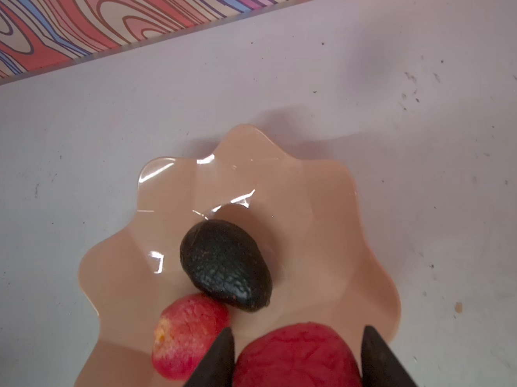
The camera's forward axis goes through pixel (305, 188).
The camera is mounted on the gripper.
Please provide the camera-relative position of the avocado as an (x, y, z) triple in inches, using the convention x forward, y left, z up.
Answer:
(8.3, 2.2, -2.2)
